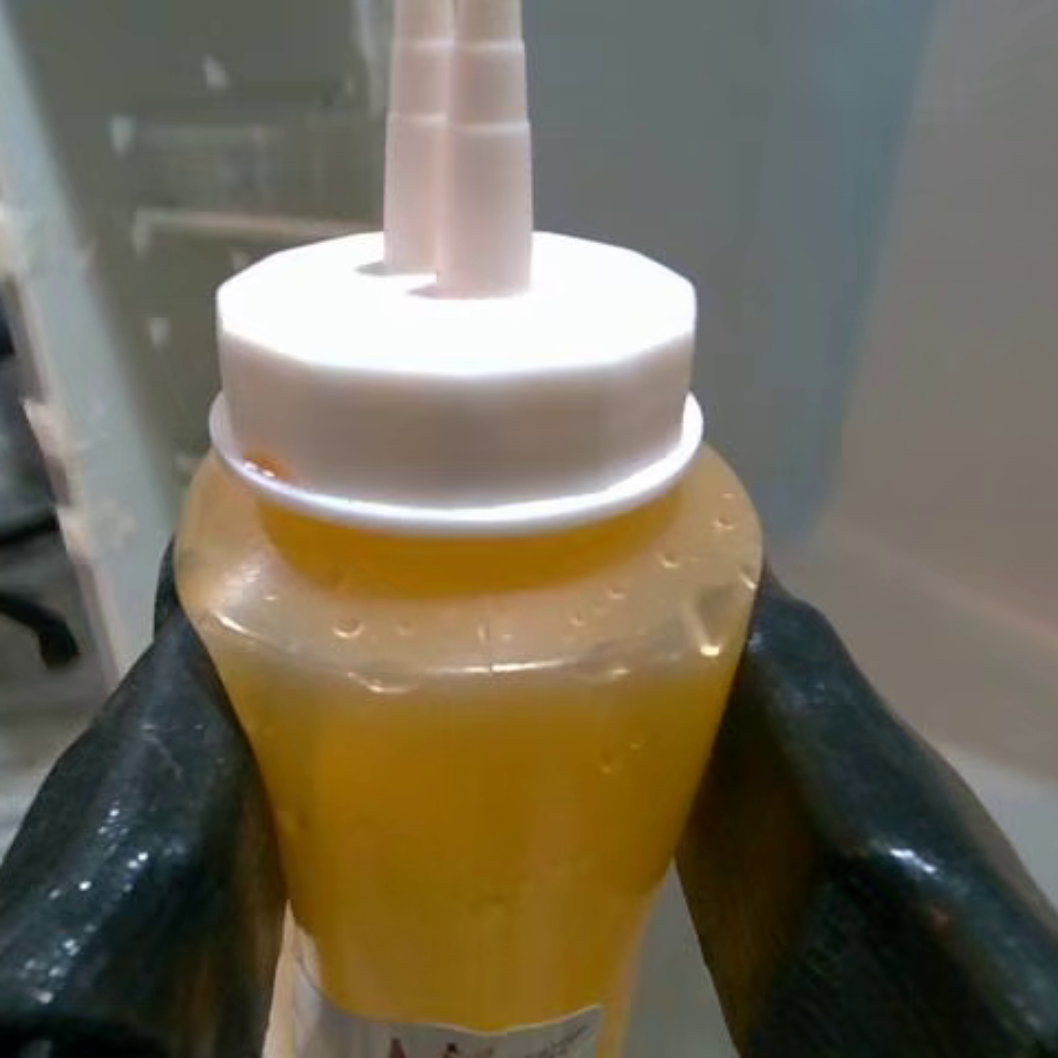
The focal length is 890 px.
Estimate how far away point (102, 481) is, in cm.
61.3
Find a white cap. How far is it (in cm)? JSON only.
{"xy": [479, 380], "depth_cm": 5.4}
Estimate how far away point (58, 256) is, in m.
0.55
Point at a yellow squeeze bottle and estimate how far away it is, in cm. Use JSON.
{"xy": [470, 549], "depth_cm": 5.7}
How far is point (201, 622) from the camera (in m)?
0.06
